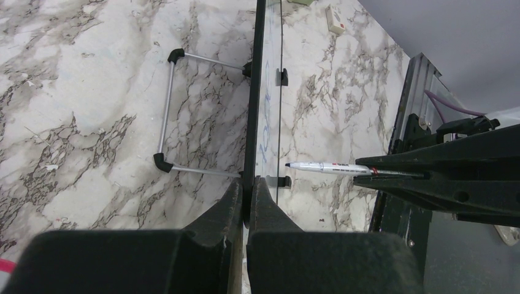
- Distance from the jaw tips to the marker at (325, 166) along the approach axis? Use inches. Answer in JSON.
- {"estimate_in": 2.3}
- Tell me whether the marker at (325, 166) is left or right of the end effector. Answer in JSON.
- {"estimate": "right"}
